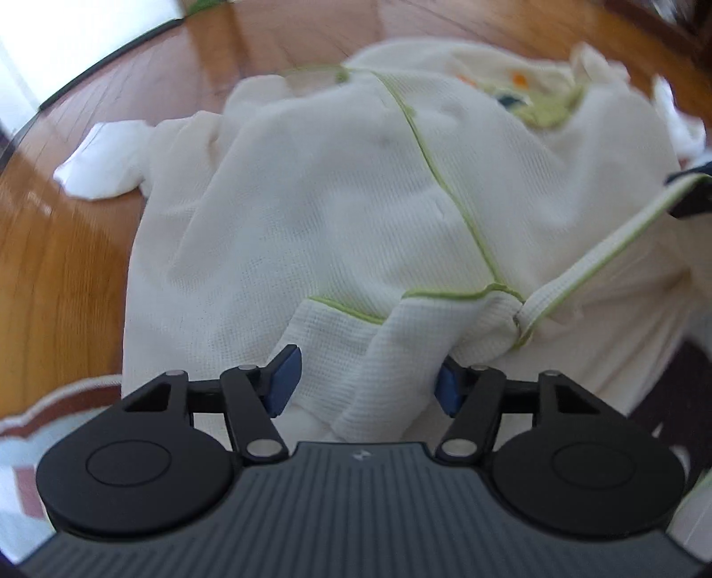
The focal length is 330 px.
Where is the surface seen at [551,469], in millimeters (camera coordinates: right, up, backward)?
(36, -35, -49)

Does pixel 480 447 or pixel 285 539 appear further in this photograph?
pixel 480 447

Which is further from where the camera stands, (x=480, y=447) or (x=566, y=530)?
(x=480, y=447)

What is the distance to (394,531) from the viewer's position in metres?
0.040

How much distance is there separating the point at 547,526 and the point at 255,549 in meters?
0.045

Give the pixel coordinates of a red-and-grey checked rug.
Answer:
(27, 426)

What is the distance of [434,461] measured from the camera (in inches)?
2.24

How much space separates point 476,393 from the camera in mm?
83

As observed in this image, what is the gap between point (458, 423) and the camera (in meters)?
0.069

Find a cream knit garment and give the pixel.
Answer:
(333,199)

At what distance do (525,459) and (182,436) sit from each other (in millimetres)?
71

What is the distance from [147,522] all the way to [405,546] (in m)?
0.041

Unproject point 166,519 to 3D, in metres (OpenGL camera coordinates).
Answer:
(-0.032, -0.037, -0.036)

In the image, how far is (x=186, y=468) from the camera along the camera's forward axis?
0.162 feet

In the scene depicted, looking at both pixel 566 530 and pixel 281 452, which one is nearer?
pixel 566 530

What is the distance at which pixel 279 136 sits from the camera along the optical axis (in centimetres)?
19.1

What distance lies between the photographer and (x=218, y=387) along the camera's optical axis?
0.293 feet

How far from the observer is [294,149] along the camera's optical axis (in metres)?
0.187

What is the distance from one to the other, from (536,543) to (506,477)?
0.016 m
